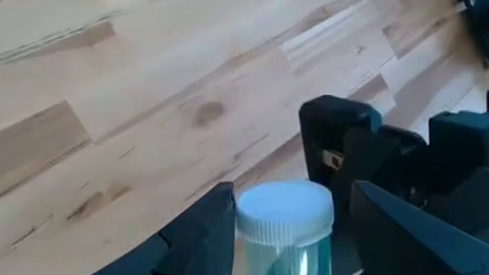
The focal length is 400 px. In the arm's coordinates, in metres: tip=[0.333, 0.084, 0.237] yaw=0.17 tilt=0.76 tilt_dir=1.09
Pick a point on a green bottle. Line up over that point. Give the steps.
Green bottle: pixel (285, 239)
Where the gripper would land: (125, 209)
Error right in the picture ~ -0.002 m
Error up in the picture ~ -0.012 m
Picture right, in the arm's axes = (cos(yaw), sin(yaw)) = (cos(0.17), sin(0.17)) = (0.986, 0.169)
Picture up, in the arm's axes = (-sin(yaw), cos(yaw)) = (-0.169, 0.986)
Move = error right * picture right + error up * picture up = -0.002 * (0.986, 0.169) + (-0.012) * (-0.169, 0.986) = (0.000, -0.012) m
Goal = tip + move = (0.333, 0.084) + (0.000, -0.012) = (0.333, 0.072) m
Length of the move = sqrt(0.000**2 + (-0.012)**2) = 0.012 m
Lined up before moving (within 0.02 m)? 0.012 < 0.02, so yes
